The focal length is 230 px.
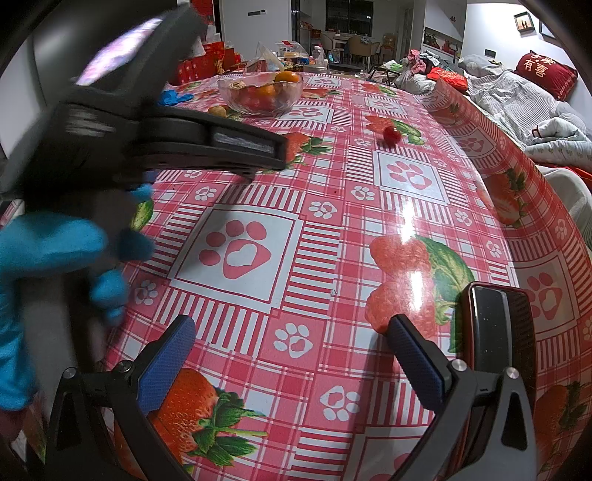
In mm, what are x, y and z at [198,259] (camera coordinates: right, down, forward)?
(-59, 4, 138)

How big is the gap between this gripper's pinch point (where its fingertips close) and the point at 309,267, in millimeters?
30

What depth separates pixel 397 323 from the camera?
0.10 meters

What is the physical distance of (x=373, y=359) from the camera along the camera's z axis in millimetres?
101

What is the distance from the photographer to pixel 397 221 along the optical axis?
15.6 centimetres

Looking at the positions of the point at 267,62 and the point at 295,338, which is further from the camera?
the point at 267,62

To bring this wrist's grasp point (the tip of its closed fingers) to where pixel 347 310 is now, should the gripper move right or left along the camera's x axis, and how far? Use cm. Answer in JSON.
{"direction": "right", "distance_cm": 3.0}

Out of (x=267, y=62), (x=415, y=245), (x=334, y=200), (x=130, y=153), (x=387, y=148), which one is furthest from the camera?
(x=267, y=62)

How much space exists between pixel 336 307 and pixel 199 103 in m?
0.44

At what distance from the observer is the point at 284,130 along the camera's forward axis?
0.24 metres

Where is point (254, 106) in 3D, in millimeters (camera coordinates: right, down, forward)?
(-47, -194, 254)

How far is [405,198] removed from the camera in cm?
17.1

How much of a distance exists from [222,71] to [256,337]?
2.90m

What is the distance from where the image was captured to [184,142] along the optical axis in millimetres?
69

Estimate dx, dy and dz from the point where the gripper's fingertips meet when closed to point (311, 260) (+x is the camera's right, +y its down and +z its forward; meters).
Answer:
(0.012, -0.032, 0.007)

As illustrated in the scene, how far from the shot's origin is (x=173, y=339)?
0.08 meters

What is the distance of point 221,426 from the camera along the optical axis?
8.2cm

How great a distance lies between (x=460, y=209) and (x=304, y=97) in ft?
1.01

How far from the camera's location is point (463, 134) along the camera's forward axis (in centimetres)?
24.8

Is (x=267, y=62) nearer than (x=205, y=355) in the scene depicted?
No

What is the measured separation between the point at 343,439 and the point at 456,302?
106 millimetres

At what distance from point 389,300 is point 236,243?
0.10 metres

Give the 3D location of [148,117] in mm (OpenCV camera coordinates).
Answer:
(-51, -48, 59)

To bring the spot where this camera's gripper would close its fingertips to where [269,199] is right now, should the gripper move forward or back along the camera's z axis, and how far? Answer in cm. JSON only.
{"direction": "forward", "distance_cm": 3.9}

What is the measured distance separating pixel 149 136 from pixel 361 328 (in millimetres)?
129

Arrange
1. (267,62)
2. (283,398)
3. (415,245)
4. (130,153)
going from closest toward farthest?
(130,153) → (283,398) → (415,245) → (267,62)

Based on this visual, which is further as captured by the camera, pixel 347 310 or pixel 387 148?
pixel 387 148
